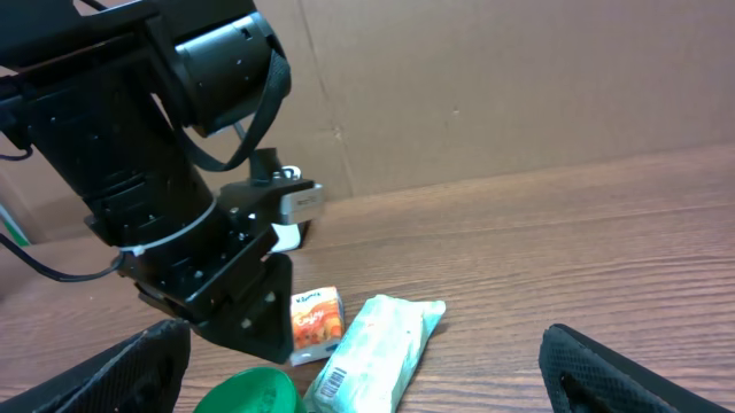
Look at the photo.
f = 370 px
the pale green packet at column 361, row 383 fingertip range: 213 millimeters
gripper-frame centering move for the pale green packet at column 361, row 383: left by 3 millimeters / down by 170 millimeters
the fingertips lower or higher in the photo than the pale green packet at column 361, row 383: higher
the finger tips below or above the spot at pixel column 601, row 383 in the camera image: above
